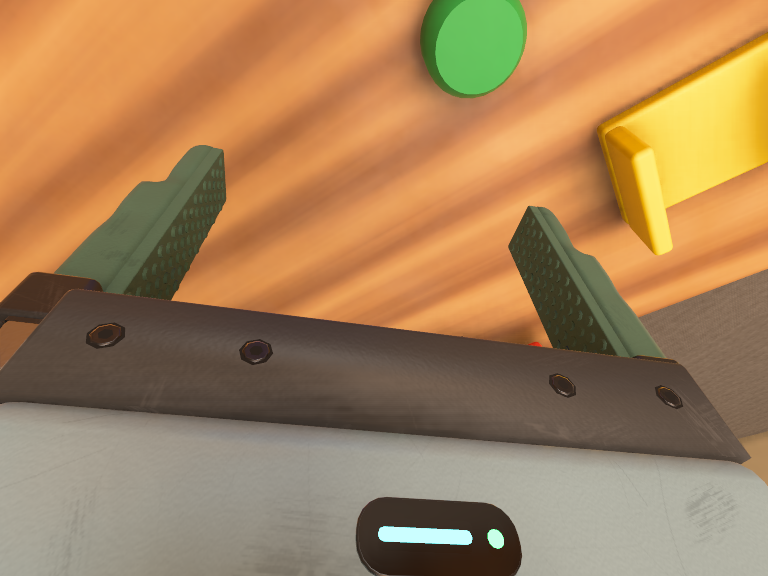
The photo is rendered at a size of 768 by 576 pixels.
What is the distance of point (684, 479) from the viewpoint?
57 mm

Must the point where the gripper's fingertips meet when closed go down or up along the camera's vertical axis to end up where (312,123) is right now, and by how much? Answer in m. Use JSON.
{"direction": "up", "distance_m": 0.054}

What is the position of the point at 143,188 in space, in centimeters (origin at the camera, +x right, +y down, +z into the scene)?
(-6.4, -2.7, 10.6)

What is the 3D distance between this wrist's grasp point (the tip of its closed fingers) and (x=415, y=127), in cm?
8.4

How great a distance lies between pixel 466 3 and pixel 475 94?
0.113ft

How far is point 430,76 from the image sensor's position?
0.641 feet

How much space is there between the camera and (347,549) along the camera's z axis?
0.139 ft

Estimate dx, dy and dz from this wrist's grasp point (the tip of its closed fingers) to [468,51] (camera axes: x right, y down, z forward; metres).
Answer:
(0.037, -0.066, 0.016)

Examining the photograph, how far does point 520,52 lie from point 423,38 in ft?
0.137

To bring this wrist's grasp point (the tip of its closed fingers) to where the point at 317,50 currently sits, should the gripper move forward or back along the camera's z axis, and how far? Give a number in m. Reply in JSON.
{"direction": "forward", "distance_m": 0.037}

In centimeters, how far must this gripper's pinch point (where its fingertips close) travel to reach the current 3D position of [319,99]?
8.7

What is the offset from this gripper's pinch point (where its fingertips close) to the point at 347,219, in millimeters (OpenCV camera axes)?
(-21, -11, 99)

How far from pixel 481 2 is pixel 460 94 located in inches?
1.36

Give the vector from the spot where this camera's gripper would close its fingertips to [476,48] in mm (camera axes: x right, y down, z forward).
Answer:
(40, -67, 16)

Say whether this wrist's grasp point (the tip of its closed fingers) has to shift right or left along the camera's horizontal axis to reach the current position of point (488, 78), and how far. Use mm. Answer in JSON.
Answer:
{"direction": "right", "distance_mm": 47}

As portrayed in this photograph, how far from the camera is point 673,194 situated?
231 mm

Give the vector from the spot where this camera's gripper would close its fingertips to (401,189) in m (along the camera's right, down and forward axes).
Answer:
(0.012, -0.026, 0.086)

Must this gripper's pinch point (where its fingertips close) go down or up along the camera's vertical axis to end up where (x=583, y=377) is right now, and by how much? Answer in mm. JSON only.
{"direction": "down", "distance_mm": 48}

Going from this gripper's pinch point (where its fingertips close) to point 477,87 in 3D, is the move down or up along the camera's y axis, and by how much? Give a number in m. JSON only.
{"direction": "up", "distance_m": 0.056}

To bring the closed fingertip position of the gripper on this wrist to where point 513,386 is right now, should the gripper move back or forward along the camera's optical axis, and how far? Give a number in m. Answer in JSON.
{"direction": "back", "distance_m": 0.084}
